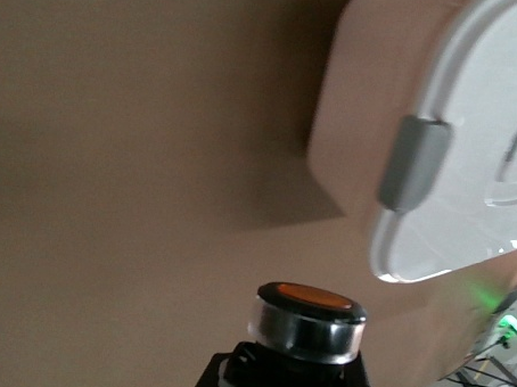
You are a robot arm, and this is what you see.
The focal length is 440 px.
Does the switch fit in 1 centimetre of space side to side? nope
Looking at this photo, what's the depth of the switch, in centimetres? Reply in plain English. Looks like 13.0 centimetres.
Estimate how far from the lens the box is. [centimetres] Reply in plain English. Somewhere near 32.2 centimetres.
